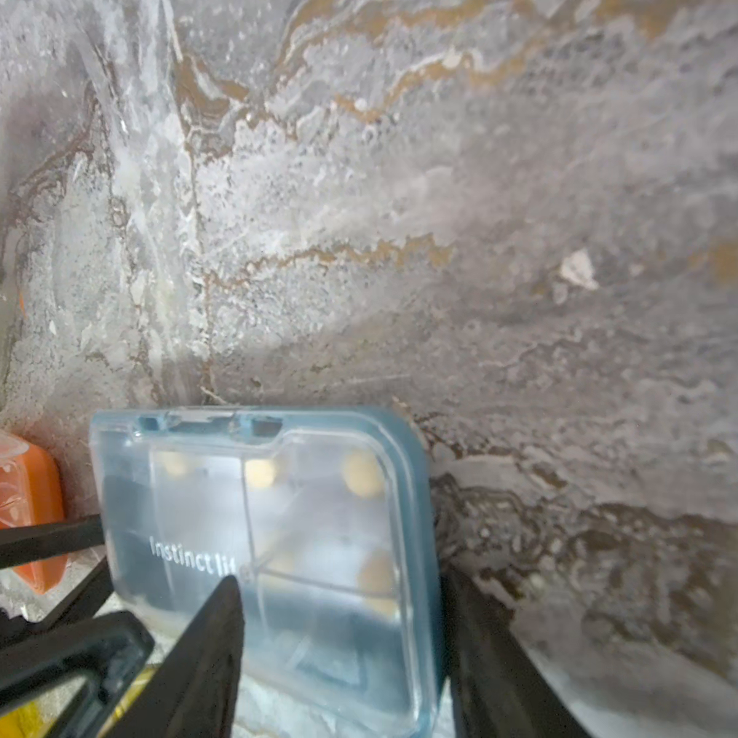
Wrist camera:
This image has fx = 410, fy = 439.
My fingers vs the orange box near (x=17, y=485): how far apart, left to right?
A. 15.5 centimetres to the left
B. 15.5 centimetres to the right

A

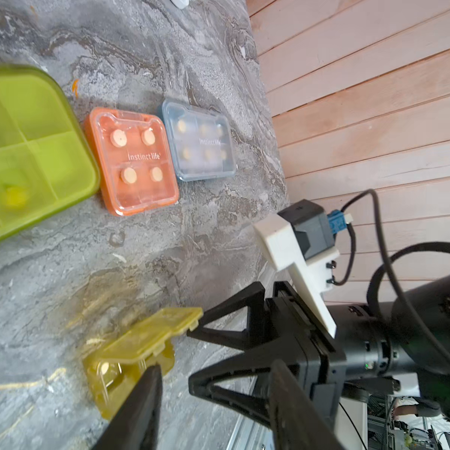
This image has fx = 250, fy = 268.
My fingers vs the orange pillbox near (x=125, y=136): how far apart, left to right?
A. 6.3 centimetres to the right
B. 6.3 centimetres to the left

B

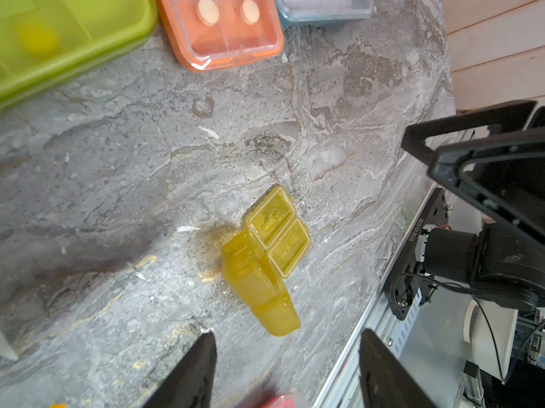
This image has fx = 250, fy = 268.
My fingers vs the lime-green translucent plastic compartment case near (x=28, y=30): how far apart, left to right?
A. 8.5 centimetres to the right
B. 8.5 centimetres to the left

B

